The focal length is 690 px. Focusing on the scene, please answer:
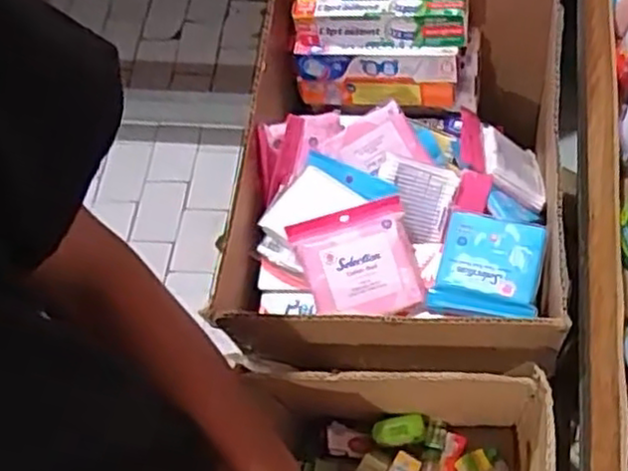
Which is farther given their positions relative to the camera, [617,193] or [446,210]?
[446,210]

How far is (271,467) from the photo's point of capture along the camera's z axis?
0.57 meters

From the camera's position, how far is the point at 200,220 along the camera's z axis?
1.62 metres

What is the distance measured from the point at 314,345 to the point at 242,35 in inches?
51.67

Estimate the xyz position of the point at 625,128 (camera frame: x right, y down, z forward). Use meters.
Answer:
(0.274, -0.096, 0.574)

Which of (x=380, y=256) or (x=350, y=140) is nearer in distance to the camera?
(x=380, y=256)

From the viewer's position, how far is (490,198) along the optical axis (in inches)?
26.64

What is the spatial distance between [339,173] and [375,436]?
31.0 cm

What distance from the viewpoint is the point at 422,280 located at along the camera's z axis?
0.62 m

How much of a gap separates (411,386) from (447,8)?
380mm

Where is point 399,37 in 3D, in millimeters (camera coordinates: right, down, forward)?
(86, -192, 684)

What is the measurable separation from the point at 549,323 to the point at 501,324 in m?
0.04

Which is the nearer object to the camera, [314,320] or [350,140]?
[314,320]

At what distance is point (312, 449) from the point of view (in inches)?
31.29

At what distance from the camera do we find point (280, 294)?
0.66 metres

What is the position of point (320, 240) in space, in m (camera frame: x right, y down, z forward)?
(0.010, 0.005, 0.623)

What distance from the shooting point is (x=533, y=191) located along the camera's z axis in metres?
0.69

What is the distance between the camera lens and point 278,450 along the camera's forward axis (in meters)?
0.58

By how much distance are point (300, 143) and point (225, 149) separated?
3.229 ft

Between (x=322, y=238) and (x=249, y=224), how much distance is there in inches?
3.17

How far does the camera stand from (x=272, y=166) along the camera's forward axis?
70.2cm
